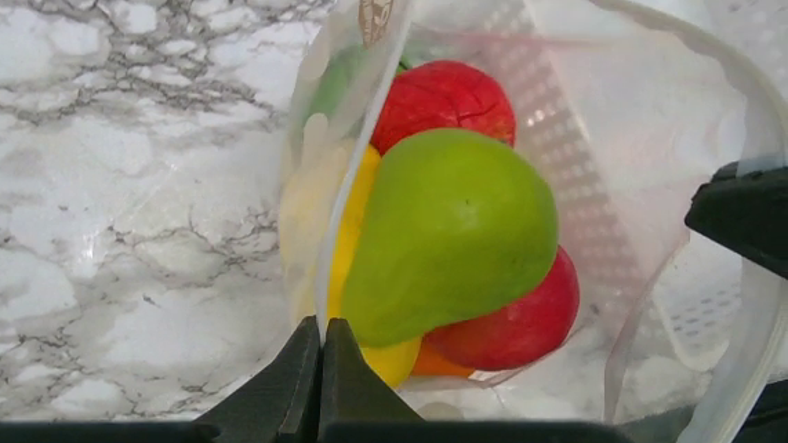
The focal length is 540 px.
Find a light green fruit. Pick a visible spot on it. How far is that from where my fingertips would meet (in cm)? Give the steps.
Where the fingertips would meet: pixel (326, 329), depth ≈ 14.9 cm
Light green fruit: pixel (458, 240), depth ≈ 17.5 cm
Forward = object depth - fingertip depth = 17.5 - 14.9 = 2.6 cm
Right of the fingertips ≈ 4.2 cm
Down from the fingertips ≈ -2.5 cm
Straight-line distance = sqrt(forward^2 + right^2 + down^2) = sqrt(2.6^2 + 4.2^2 + (-2.5)^2) = 5.5 cm
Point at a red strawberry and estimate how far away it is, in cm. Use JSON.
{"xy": [449, 105], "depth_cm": 22.7}
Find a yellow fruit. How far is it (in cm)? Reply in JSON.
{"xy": [391, 363], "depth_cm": 20.5}
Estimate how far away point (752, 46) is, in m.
0.442
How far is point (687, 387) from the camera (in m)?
0.426
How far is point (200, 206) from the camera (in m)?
0.374
